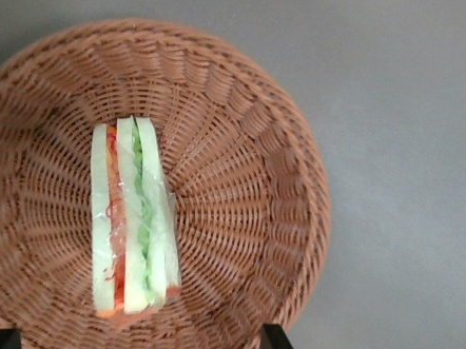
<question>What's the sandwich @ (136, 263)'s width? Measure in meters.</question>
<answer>about 0.053 m</answer>
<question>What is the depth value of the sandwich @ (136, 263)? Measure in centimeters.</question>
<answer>about 24.9 cm</answer>
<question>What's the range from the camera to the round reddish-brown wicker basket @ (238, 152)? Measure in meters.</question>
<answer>about 0.334 m</answer>
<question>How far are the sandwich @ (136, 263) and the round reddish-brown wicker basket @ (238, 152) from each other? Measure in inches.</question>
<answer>about 5.3 in</answer>
